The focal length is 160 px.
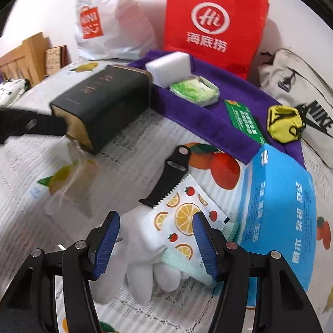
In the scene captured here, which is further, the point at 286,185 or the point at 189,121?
the point at 189,121

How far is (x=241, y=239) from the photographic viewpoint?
0.12 m

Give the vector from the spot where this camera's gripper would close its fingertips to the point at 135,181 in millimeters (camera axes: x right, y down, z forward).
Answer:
(-25, -26, 40)

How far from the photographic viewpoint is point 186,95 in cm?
22.4

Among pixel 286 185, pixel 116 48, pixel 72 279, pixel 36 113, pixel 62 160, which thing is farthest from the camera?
pixel 116 48

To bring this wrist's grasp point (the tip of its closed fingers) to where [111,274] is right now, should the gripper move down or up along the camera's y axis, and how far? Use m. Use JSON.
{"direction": "down", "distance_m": 0.042}

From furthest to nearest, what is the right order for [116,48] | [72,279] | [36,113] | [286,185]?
[116,48]
[286,185]
[36,113]
[72,279]

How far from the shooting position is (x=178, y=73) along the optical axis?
249 mm

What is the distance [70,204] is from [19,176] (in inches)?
3.99

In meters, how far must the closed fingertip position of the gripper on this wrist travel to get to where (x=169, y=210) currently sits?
0.01

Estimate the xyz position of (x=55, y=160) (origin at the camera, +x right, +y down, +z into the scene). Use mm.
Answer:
(-142, -10, 167)

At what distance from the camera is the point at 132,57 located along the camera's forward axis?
334 mm

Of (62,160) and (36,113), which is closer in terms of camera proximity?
(36,113)

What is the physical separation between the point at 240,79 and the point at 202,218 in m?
0.33

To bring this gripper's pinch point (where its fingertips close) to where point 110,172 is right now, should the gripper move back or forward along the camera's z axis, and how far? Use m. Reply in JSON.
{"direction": "forward", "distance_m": 0.042}

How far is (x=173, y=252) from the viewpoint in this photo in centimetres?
11.2

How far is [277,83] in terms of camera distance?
260 mm

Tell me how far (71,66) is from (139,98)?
1.127 ft

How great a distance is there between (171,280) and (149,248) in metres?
0.04

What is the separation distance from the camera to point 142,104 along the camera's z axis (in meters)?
0.21

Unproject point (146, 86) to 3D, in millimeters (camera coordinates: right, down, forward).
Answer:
(-25, -107, 189)

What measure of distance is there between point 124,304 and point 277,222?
14.8 centimetres

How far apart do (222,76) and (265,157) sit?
264 millimetres

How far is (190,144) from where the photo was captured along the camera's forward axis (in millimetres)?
204

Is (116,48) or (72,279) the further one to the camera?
(116,48)

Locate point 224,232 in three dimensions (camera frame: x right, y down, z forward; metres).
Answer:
(0.057, 0.063, 0.136)

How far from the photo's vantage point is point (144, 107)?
21.8 cm
